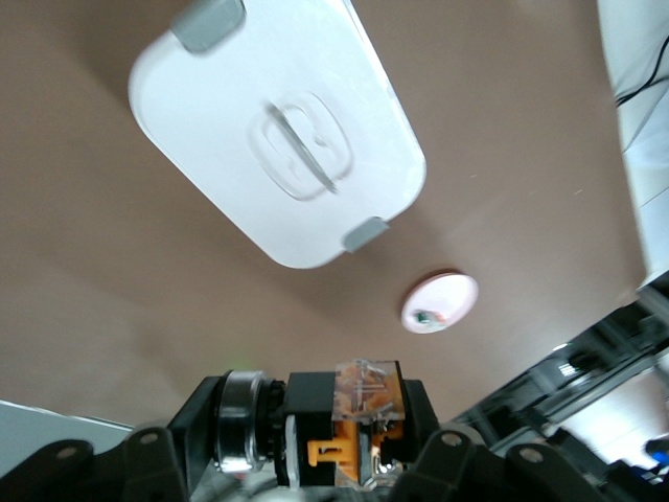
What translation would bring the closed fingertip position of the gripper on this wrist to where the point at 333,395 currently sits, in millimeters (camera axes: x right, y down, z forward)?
(9, -15, -29)

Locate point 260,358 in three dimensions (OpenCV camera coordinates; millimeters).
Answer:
(-169, 225, 887)

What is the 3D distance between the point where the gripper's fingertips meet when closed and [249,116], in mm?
335

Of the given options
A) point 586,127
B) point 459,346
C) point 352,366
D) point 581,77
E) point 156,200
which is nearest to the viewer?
point 352,366

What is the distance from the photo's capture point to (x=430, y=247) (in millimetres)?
839

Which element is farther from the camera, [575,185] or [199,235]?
[575,185]

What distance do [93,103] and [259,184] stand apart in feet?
0.790

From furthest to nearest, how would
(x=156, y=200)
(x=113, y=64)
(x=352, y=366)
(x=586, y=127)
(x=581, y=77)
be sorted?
(x=586, y=127) > (x=581, y=77) > (x=156, y=200) > (x=113, y=64) > (x=352, y=366)

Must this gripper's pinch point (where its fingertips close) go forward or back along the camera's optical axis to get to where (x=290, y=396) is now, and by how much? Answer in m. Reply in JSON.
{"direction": "back", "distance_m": 0.030}

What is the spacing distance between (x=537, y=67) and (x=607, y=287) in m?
0.799

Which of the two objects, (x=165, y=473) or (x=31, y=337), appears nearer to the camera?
(x=165, y=473)

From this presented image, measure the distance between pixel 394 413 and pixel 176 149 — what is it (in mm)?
376

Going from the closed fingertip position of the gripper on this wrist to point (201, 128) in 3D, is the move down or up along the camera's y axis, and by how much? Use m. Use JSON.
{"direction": "up", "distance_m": 0.191}

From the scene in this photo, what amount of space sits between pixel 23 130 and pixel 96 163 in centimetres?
8.3

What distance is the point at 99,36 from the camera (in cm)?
46.0

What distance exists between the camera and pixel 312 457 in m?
0.128

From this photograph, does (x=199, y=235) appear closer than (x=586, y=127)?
Yes

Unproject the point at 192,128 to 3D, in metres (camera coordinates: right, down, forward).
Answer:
(-0.146, -0.129, 0.407)

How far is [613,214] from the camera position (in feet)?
3.169

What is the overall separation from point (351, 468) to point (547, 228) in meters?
0.930

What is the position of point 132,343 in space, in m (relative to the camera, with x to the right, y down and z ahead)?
(-0.382, 0.164, 0.749)

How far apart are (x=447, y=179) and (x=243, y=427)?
26.94 inches

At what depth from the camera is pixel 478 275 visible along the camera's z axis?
0.946 m

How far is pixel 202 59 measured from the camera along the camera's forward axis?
36.9 cm

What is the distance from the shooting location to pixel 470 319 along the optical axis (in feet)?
3.443

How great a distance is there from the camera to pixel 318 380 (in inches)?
5.65

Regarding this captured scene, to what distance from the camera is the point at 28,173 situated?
0.523 metres
